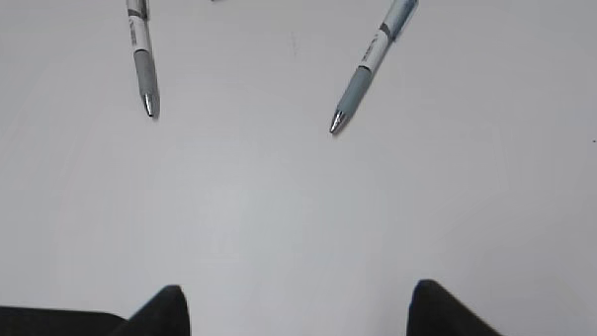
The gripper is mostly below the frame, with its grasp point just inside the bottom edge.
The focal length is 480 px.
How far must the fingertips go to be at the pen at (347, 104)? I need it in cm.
Looks like 24.7 cm.
